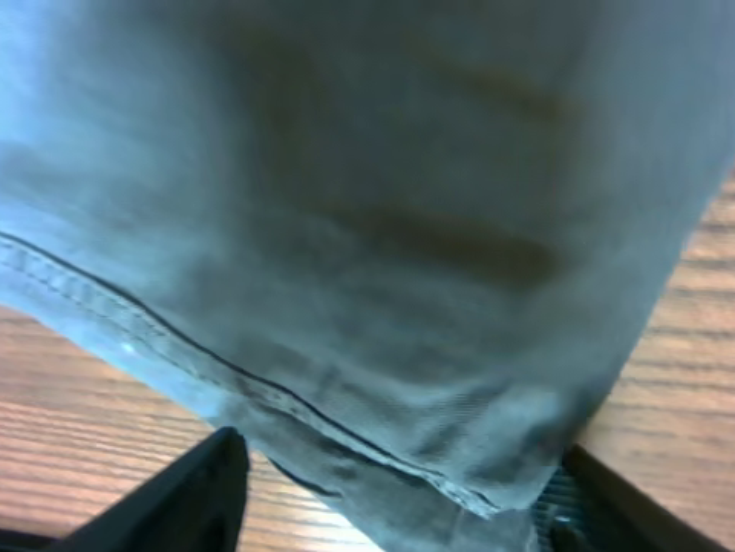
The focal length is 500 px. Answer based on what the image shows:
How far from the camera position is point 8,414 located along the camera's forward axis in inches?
6.89

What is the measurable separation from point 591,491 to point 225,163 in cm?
9.3

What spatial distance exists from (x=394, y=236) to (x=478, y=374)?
0.131ft

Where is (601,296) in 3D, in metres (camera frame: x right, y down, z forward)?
(0.055, 0.005, 0.113)

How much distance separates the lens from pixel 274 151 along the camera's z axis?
10.7 cm

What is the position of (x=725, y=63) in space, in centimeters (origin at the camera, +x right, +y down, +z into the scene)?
(6.4, -3.8, 8.6)

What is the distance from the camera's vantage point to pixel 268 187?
0.363ft

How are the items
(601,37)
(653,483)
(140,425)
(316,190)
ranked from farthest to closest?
(140,425), (653,483), (316,190), (601,37)

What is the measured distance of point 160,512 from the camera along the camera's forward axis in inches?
2.48

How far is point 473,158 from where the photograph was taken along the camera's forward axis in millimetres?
102

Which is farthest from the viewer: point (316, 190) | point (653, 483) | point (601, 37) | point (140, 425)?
point (140, 425)

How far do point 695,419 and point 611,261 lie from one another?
0.189 feet

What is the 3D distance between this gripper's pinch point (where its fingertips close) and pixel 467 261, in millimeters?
46

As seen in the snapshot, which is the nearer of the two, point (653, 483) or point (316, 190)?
point (316, 190)

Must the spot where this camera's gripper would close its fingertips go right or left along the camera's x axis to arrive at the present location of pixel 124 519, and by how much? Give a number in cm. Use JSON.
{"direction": "left", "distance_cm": 3.3}

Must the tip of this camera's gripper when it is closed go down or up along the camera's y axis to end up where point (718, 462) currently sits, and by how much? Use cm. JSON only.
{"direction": "down", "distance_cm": 1.8}

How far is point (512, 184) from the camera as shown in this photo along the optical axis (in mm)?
104

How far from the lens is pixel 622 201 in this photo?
0.336 feet

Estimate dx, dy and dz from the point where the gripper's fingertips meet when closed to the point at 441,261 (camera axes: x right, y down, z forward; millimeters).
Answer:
(13, -38, 17)

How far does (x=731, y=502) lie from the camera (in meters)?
0.143

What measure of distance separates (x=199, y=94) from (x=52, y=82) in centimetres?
3.3

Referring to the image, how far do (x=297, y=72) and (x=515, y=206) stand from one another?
2.06 inches

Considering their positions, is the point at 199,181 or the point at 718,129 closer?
the point at 718,129

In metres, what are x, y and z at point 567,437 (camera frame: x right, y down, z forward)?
(0.055, 0.044, 0.134)

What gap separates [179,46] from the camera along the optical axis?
3.88 inches

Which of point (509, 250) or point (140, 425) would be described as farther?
point (140, 425)

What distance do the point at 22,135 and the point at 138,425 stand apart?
0.097 m
